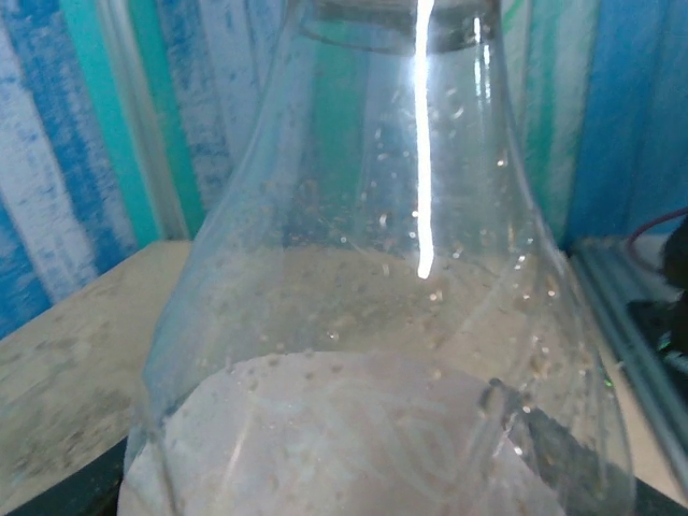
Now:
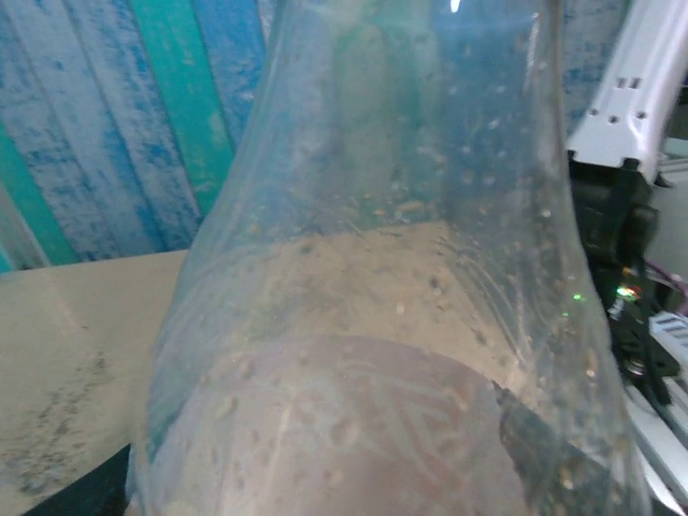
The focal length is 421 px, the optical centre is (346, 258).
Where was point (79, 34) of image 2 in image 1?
[253, 51]
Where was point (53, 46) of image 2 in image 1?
[231, 60]
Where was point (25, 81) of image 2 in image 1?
[205, 86]
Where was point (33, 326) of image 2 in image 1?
[174, 286]
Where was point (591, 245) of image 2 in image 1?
moved
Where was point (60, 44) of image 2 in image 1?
[237, 58]
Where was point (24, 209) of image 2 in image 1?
[180, 191]
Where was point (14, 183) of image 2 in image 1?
[177, 168]
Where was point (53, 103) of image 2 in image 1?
[221, 106]
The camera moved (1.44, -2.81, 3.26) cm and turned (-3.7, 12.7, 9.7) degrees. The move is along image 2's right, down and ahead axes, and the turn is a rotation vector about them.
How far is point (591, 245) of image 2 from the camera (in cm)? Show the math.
Match in image 1: it moved, so can't triangulate
Depth ~ 33.8 cm
